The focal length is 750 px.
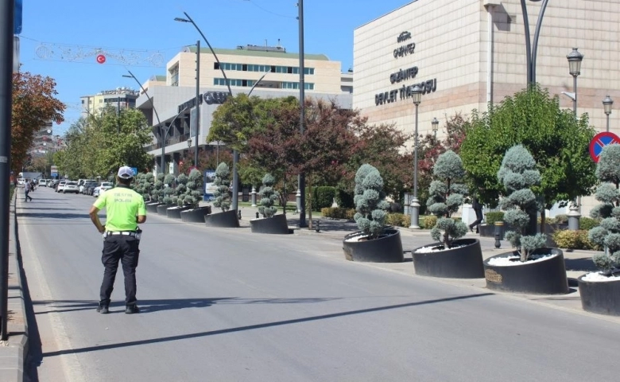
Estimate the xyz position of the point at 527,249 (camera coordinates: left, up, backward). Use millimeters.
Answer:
(-3735, -1004, -12859)

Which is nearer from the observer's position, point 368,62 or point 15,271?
point 15,271

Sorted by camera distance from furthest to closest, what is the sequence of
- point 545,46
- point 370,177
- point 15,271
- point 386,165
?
point 545,46 > point 386,165 > point 370,177 > point 15,271

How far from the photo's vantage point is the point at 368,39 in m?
56.4

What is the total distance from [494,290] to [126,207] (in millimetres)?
6693

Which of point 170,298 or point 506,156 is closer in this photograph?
point 170,298

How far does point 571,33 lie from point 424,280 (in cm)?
3536

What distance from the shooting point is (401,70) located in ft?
169

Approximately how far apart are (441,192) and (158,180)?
1223 inches

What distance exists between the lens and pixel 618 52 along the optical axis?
152 ft

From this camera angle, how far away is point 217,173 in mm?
31234

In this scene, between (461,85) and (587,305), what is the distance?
115ft

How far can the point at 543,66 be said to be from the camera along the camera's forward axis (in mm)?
44719

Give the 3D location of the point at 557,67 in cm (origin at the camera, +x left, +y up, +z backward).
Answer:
(-1489, 743, -4500)

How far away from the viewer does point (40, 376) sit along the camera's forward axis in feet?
22.2

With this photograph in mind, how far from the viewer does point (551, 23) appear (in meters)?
44.9

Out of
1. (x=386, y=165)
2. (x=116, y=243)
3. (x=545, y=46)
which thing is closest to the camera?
(x=116, y=243)

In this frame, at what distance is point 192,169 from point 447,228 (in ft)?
73.6

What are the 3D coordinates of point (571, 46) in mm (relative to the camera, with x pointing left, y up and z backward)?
(-15743, 8698, -45125)

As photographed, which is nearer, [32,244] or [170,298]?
[170,298]

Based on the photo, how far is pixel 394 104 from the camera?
2058 inches

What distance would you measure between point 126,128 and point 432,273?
53099 millimetres

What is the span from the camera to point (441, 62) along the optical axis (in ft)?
153
